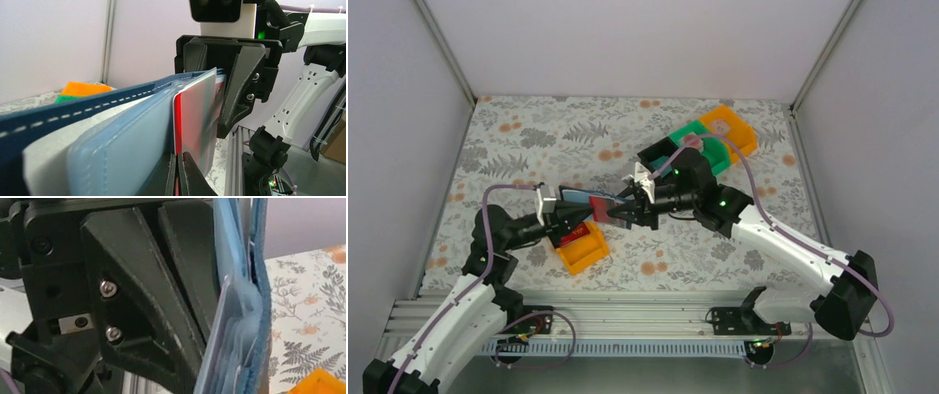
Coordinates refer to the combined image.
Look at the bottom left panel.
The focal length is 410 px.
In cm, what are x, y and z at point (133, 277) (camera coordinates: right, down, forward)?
(-1.3, -0.6, 13.6)

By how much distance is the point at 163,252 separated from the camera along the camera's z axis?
0.489ft

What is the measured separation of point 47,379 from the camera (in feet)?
1.207

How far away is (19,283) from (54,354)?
0.082m

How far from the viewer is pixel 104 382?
0.508 metres

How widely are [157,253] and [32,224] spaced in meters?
0.050

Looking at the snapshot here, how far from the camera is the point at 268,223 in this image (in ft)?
2.176

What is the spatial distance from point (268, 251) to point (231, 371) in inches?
24.93

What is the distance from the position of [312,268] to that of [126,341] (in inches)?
19.38

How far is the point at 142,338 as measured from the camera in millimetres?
171

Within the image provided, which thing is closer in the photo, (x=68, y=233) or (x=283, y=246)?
(x=68, y=233)

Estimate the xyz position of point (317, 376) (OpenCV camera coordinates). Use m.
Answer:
(0.129, 0.071, 0.356)

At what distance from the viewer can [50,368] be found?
0.367 metres

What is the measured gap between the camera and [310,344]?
19.23 inches

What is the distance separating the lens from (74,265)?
173 millimetres

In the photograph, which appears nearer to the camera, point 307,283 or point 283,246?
point 307,283
